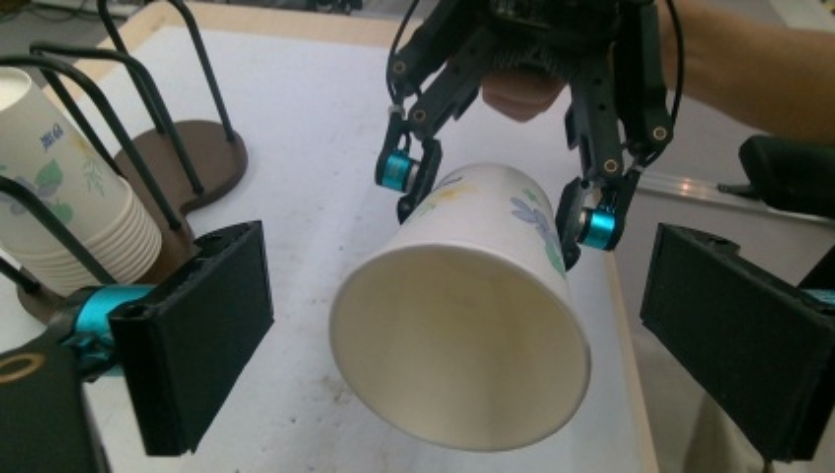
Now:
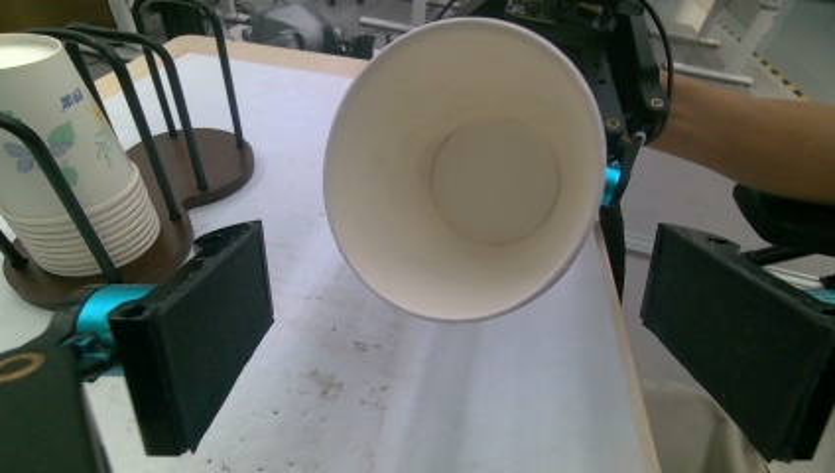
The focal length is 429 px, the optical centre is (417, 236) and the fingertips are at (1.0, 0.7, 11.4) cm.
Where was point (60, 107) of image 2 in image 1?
[41, 148]
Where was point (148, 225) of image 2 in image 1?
[149, 242]
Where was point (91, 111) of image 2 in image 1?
[74, 143]
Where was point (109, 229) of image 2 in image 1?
[110, 255]
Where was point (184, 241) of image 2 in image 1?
[187, 251]
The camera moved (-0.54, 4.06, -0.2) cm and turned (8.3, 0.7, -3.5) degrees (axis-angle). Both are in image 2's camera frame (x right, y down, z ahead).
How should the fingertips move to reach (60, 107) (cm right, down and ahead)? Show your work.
Match in image 1: (41, 148)
Lens distortion: small
Without the rotation = (41, 148) rotated by (-8.3, -0.7, 3.5) degrees = (44, 188)
Disparity in y = 188 − 107 = 81 px
Pixels from centre = 188 − 236 = -48 px
Depth = (focal length × move down − pixels from centre × move ahead) ÷ disparity = (429 × 4.06 − (-48) × (-0.2)) ÷ 81 = (1741.74 − 9.6) ÷ 81 = 1732.14 ÷ 81 = 21.4 cm
Right of the camera ≈ -18.1 cm
Down from the camera ≈ -6.5 cm
Offset = (right, down, depth) − fingertips = (-18.1, -6.5, 21.4) − (1.0, 0.7, 11.4) = (-19.1, -7.2, 10.0) cm
Between the fingers? no
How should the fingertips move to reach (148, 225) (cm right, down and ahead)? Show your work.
Match in image 1: (149, 242)
Lens distortion: small
Without the rotation = (149, 242) rotated by (-8.3, -0.7, 3.5) degrees = (137, 288)
Disparity in y = 288 − 225 = 63 px
Pixels from centre = 288 − 236 = 52 px
Depth = (focal length × move down − pixels from centre × move ahead) ÷ disparity = (429 × 4.06 − 52 × (-0.2)) ÷ 63 = (1741.74 − (-10.4)) ÷ 63 = 1752.14 ÷ 63 = 27.8 cm
Right of the camera ≈ -17.6 cm
Down from the camera ≈ -0.7 cm
Offset = (right, down, depth) − fingertips = (-17.6, -0.7, 27.8) − (1.0, 0.7, 11.4) = (-18.6, -1.4, 16.4) cm
Between the fingers? no
